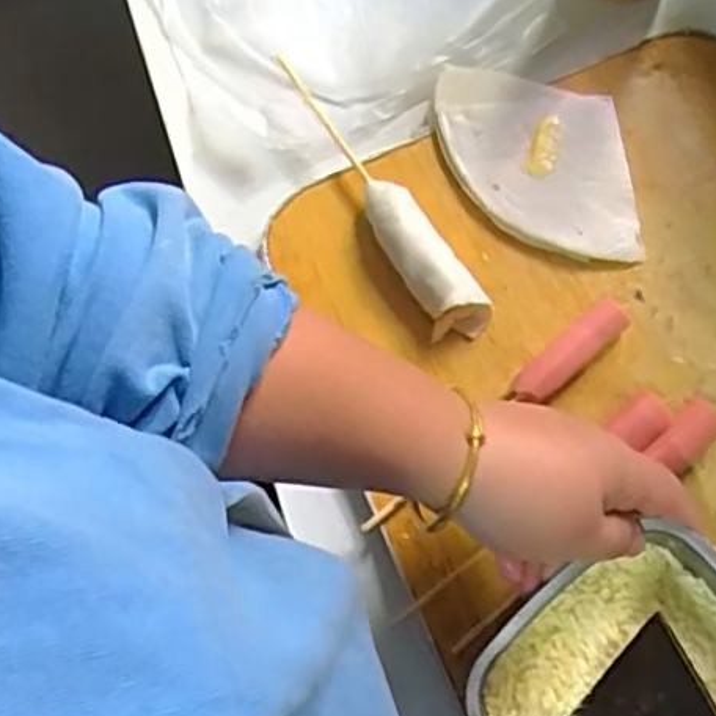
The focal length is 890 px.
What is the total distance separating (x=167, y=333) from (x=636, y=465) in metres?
0.20

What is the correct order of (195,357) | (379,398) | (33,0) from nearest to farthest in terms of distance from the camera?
(195,357) < (379,398) < (33,0)

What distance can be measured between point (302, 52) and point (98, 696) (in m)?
0.42

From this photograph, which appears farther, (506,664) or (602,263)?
(602,263)

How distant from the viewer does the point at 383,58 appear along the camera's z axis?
1.690 feet

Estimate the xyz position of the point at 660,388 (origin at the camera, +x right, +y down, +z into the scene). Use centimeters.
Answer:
(15.6, 1.6, 45.8)

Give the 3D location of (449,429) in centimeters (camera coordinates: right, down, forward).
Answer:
(3.4, 2.7, 33.5)

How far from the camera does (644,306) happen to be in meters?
0.47

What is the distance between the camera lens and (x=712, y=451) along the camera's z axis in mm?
444

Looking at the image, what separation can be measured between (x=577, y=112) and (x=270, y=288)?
25.2 centimetres

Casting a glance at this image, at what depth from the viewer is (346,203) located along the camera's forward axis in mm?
493

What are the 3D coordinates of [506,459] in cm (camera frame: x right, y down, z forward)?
(5.7, 3.9, 34.5)

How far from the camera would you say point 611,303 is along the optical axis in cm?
45.7

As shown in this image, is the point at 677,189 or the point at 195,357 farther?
the point at 677,189

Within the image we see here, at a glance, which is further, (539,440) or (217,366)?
(539,440)

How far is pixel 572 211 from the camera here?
471 mm

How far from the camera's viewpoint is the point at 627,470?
0.36 meters

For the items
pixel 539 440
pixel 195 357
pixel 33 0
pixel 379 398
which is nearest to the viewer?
pixel 195 357

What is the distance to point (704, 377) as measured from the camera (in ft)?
1.50

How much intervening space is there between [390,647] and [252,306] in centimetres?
21.7

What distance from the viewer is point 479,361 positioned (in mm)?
468

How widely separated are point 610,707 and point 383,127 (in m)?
0.32

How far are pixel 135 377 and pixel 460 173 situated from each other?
26.5 centimetres
